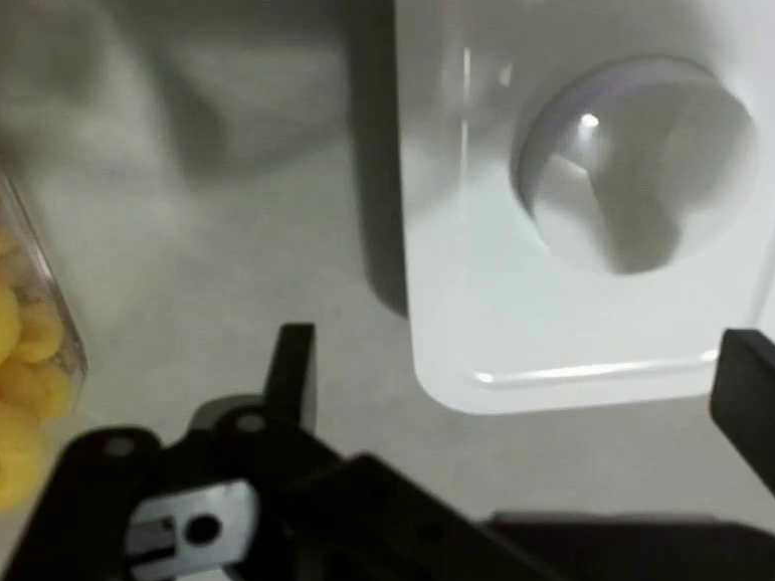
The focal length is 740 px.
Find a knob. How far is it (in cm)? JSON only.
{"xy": [639, 174], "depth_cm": 16.5}
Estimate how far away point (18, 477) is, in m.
0.200
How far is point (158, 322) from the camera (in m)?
0.238
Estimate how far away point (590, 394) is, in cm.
22.1
